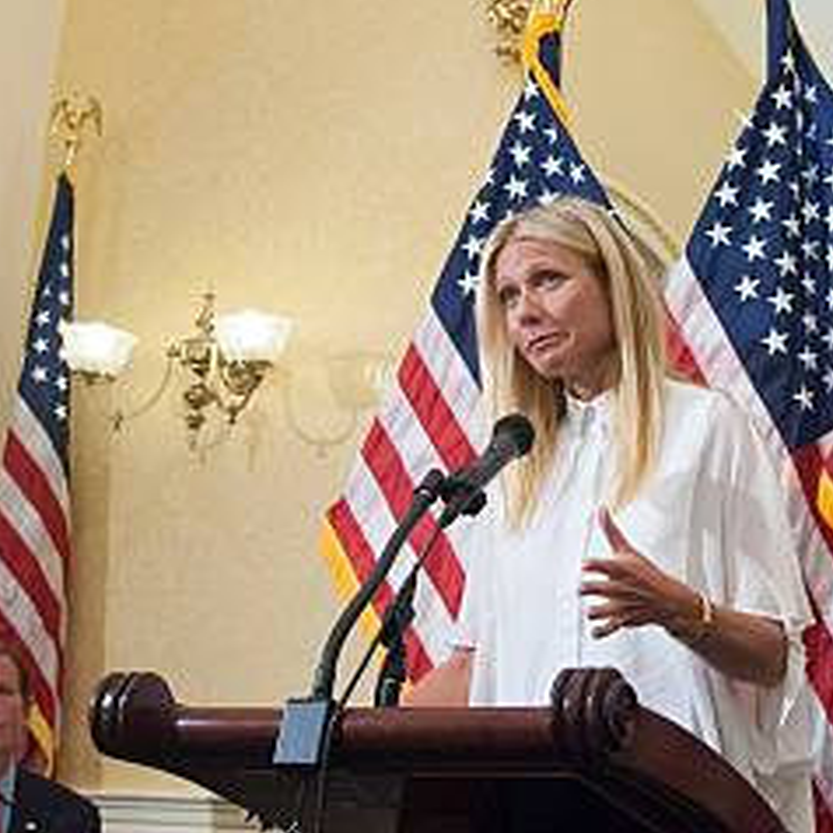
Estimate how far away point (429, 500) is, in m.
1.62
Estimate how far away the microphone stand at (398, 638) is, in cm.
180.3
